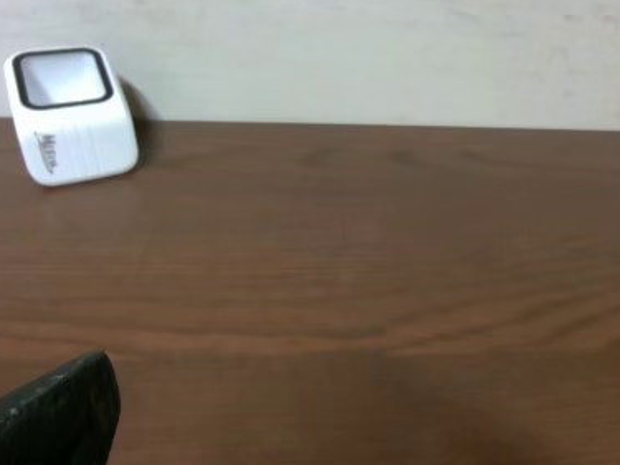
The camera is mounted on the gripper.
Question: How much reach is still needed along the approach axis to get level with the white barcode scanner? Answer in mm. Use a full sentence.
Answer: Only counting the approach direction, the white barcode scanner is forward of the fingertip plane by 358 millimeters.

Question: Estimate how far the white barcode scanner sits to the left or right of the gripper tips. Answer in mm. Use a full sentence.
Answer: In the left-right direction, the white barcode scanner is displaced from the claw by 259 millimeters to the left.

